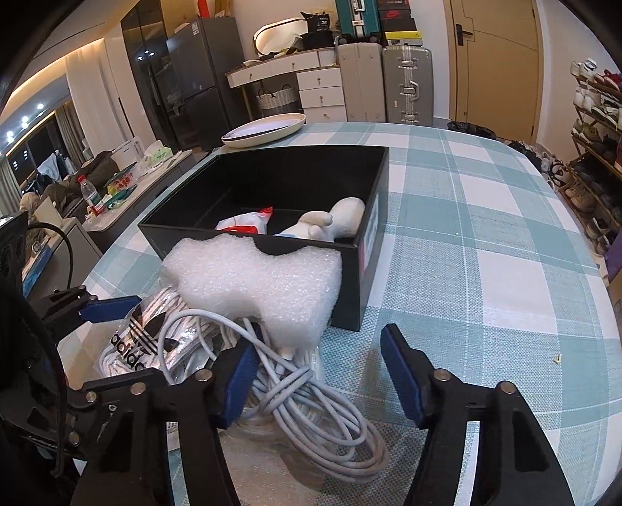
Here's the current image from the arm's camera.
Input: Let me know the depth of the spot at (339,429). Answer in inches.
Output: around 3.7 inches
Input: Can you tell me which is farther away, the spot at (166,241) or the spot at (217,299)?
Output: the spot at (166,241)
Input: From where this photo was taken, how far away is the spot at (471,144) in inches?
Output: around 13.4 inches
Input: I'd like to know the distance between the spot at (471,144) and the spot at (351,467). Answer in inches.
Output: around 19.4 inches
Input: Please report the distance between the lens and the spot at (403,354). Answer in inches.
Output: around 3.5 inches
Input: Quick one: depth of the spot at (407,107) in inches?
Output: around 51.6 inches
